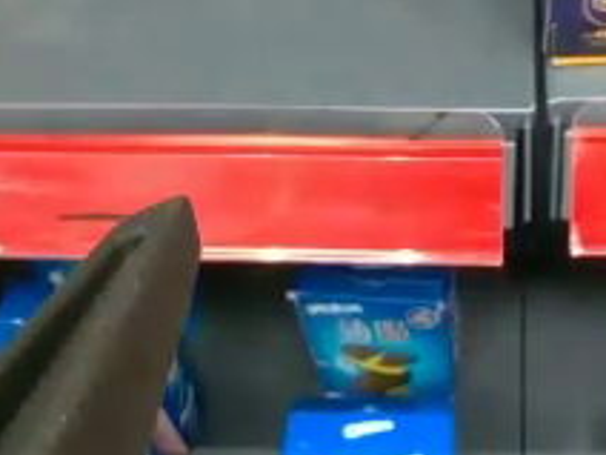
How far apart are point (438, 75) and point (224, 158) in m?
0.07

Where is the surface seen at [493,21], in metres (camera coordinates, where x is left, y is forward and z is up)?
(-0.062, 0.300, 0.067)

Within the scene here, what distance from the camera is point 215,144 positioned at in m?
0.29

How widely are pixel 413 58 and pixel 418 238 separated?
0.186ft

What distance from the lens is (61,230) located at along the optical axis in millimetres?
310

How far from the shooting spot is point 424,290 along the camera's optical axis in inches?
21.26

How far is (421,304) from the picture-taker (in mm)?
543

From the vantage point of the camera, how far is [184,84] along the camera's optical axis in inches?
11.85

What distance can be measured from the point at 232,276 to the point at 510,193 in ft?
1.53

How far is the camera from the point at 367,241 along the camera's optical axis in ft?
0.96

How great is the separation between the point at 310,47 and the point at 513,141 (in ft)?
0.24

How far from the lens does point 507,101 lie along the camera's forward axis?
0.28 m

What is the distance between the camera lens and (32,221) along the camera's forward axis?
0.31 metres

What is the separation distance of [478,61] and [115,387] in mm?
214

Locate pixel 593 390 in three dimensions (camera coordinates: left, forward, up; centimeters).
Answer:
(-19.9, 61.6, -11.2)

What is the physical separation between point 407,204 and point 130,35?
108 millimetres

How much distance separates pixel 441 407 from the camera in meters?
0.51

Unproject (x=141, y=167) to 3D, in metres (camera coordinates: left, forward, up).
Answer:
(0.046, 0.296, 0.018)
